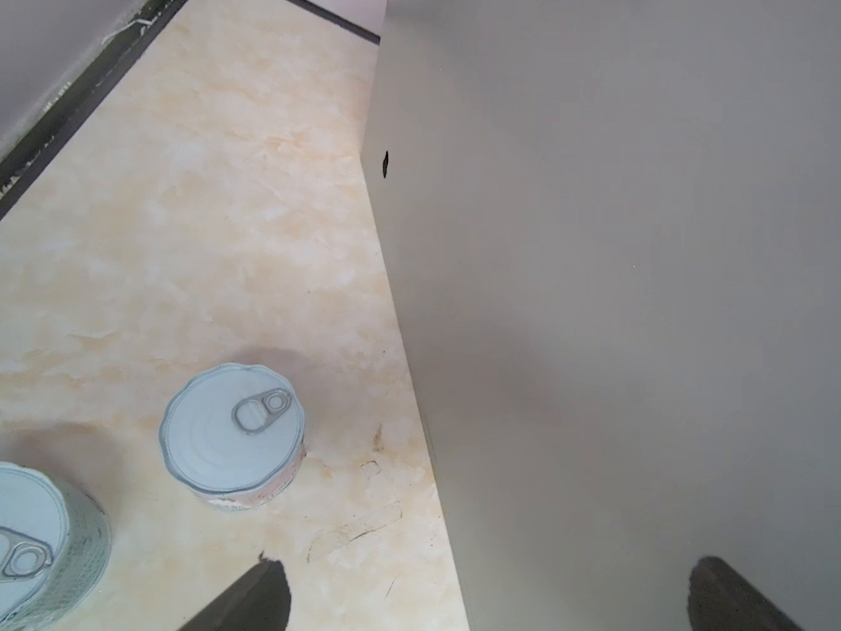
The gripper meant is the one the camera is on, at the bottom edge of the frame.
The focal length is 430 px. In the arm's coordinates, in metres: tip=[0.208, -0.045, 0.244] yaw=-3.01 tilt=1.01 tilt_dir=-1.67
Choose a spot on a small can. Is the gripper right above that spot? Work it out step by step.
Small can: at (233, 418)
Going straight down, the gripper lands at: (360, 592)
Offset right in the picture ≈ -0.091 m
Offset up in the picture ≈ 0.084 m
Picture right, in the arm's axes = (cos(yaw), sin(yaw)) = (cos(-3.01), sin(-3.01)) = (-0.991, -0.131)
Picture up, in the arm's axes = (-sin(yaw), cos(yaw)) = (0.131, -0.991)
Move = offset right * picture right + offset up * picture up = -0.091 * (-0.991, -0.131) + 0.084 * (0.131, -0.991) = (0.101, -0.071) m
Target = tip + move = (0.208, -0.045) + (0.101, -0.071) = (0.309, -0.116) m
Length of the move = sqrt(0.101^2 + (-0.071)^2) = 0.123 m
Lined up (within 0.02 m)? 0.123 >= 0.02, so no
